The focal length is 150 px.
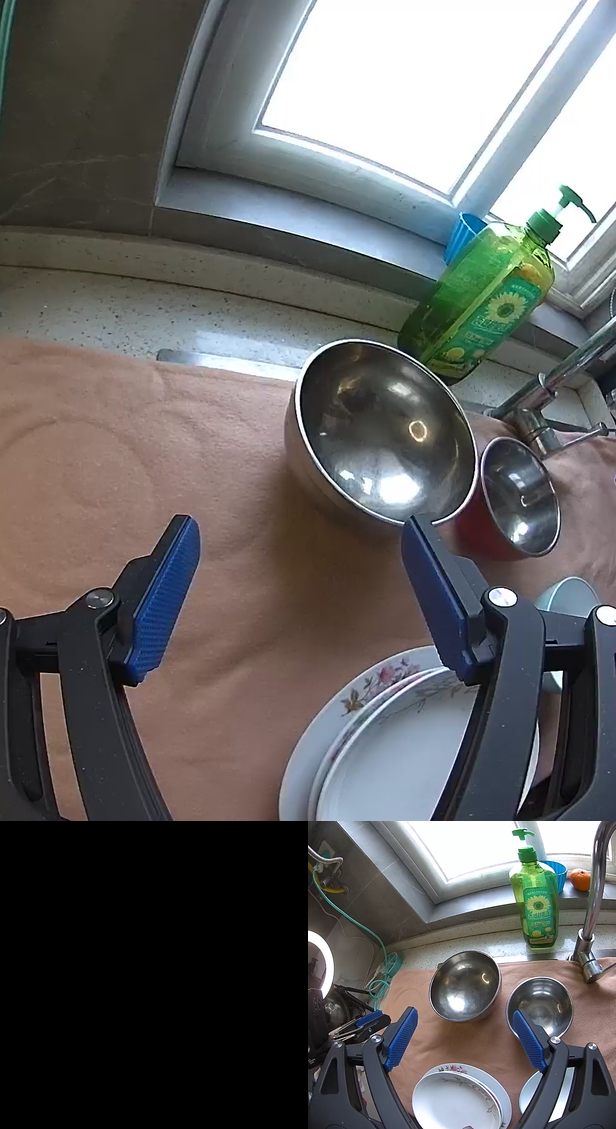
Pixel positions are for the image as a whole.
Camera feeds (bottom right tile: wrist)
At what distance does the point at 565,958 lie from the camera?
28.9 centimetres

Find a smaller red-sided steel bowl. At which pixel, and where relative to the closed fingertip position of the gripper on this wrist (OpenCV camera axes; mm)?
[540,1007], offset (136, 25, 99)

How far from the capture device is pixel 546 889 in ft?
0.617

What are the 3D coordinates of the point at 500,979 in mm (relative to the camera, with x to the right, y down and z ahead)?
(63, 7, 234)

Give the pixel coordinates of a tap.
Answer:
(591, 915)

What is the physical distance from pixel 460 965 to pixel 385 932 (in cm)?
44.0

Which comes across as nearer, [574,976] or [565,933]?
[574,976]

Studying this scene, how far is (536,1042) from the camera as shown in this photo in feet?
0.244

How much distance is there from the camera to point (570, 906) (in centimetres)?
27.8

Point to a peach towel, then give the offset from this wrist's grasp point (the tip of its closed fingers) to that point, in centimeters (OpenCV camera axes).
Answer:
(468, 1043), offset (1.0, 10.6, 14.2)

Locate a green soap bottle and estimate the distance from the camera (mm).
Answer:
[537,904], 222 mm

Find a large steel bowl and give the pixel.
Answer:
(465,989)

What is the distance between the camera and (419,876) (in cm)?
40.6

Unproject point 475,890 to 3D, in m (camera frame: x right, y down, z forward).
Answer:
(0.045, -0.280, 0.429)

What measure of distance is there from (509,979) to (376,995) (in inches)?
21.14

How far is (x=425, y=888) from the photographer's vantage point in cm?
44.9

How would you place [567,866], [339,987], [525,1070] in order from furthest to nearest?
[339,987] → [567,866] → [525,1070]

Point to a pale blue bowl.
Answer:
(532, 1095)

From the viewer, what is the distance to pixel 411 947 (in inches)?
23.23

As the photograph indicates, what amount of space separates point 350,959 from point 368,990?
0.173m

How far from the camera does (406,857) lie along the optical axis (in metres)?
0.336

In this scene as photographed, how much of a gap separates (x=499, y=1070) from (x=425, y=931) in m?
0.480

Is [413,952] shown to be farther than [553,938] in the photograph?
Yes
